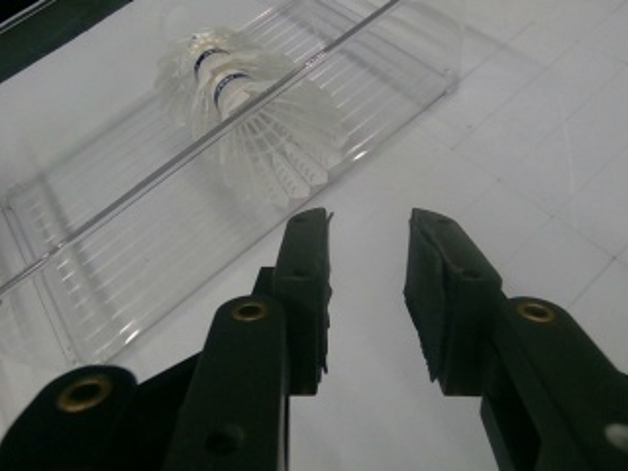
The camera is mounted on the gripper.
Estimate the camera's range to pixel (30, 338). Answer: about 22.5 centimetres
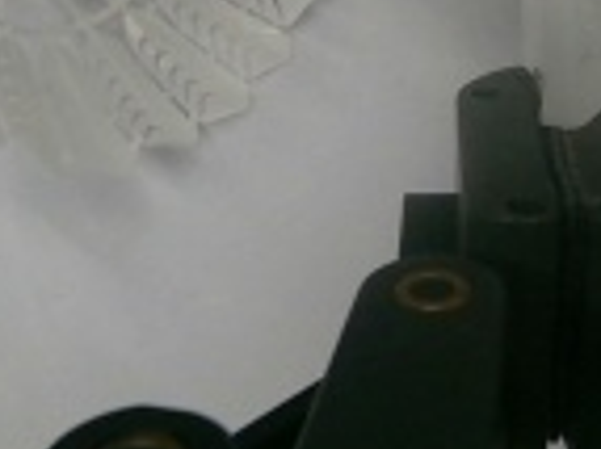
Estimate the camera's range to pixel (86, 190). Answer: about 17.7 centimetres
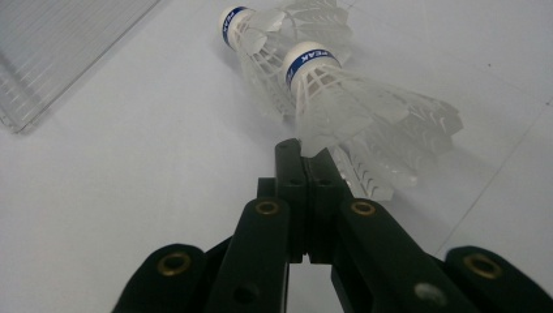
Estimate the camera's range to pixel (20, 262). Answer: about 16.8 centimetres
